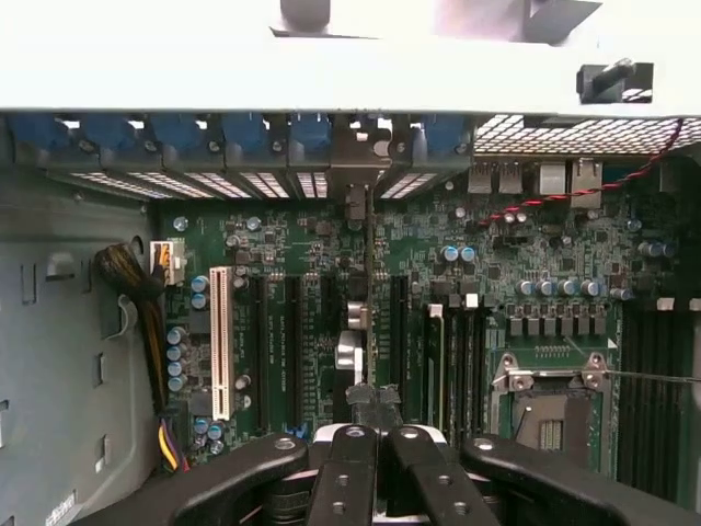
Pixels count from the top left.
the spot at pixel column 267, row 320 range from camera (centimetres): 25.1
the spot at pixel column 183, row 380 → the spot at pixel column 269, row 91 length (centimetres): 19.9
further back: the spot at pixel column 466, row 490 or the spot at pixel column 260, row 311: spot at pixel column 260, row 311
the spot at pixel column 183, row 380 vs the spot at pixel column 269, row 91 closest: spot at pixel column 269, row 91
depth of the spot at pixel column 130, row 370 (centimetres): 22.3
